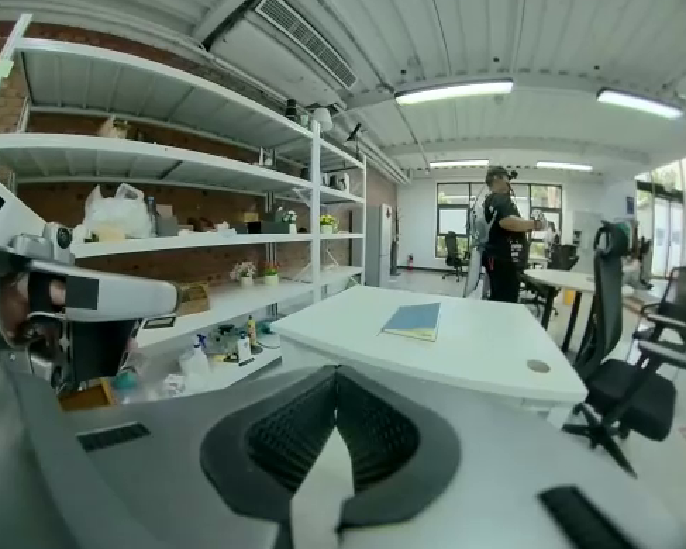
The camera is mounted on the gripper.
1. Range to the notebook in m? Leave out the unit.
0.6
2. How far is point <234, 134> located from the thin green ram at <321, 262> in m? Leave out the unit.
No thin green ram visible.
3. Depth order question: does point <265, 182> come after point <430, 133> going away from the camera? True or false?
False.
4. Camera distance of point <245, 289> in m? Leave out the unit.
1.6
